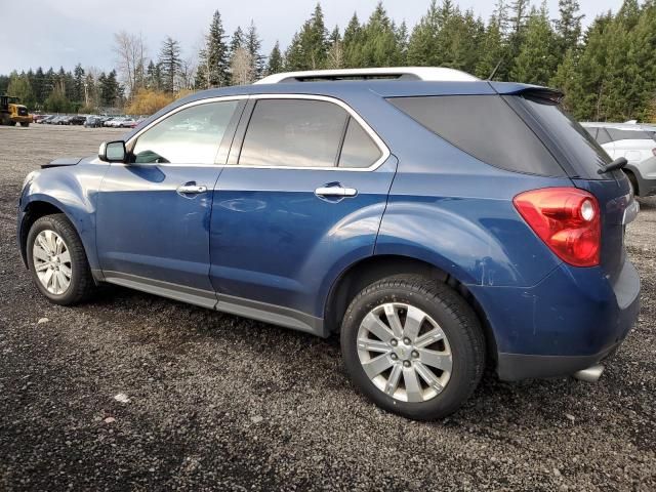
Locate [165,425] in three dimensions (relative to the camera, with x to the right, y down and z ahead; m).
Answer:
(-0.83, 0.92, 2.65)

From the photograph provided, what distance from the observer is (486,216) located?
245 cm

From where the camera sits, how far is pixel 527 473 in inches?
93.2

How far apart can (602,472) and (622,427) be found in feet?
1.56

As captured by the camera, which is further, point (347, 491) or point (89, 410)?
point (89, 410)

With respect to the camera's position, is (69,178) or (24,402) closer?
(24,402)

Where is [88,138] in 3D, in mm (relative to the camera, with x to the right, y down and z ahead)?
(-15545, -6957, 33719)

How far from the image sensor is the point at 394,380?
2754 millimetres

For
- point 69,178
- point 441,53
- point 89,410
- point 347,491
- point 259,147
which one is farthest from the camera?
point 441,53

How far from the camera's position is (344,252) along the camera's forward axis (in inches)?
109

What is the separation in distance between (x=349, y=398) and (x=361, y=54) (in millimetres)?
81323

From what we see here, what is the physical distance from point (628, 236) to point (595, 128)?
4.05m

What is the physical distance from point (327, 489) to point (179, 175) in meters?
2.21

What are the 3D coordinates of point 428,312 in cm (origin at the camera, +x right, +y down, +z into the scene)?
(50, 33, 259)

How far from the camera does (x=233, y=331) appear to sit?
3.90 metres

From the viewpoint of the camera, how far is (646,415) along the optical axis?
286 centimetres

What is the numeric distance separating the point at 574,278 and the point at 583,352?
36 centimetres

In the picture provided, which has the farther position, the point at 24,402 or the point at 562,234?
the point at 24,402

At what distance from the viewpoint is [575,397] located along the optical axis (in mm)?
3064

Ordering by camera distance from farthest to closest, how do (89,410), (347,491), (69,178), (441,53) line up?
(441,53)
(69,178)
(89,410)
(347,491)

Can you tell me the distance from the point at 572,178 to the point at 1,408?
3109 millimetres

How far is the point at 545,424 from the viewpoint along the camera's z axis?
9.09 ft

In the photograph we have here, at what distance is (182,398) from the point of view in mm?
2930
